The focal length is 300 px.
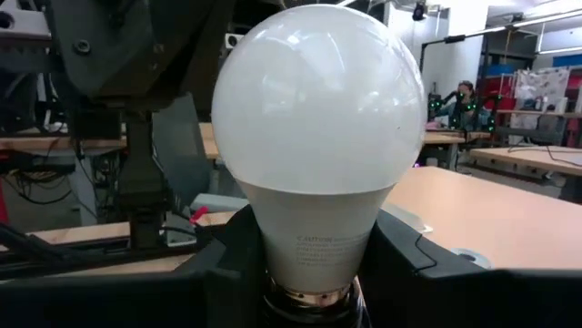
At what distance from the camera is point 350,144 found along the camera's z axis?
68mm

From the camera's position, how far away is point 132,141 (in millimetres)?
470

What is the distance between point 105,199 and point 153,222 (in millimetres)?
1661

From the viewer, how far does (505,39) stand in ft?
14.763

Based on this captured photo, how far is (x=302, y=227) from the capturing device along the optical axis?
0.247 ft

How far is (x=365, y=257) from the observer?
8.9 cm

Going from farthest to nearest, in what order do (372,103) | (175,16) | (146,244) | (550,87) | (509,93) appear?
(509,93), (550,87), (146,244), (175,16), (372,103)

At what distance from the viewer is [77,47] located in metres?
0.116

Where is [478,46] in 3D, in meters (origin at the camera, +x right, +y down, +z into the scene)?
(2.752, -1.686, 4.273)

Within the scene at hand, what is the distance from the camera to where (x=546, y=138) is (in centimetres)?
356.6

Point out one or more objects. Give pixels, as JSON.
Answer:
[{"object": "person", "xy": [466, 95]}]

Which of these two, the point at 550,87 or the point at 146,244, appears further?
the point at 550,87

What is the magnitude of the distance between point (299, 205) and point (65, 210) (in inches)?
93.45

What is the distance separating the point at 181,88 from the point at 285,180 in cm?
10.0

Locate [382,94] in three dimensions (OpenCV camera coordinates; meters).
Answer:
(0.021, -0.016, 0.069)

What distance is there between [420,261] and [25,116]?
8.266 feet

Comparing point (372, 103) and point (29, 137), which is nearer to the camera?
point (372, 103)

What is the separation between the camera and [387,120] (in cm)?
6.9
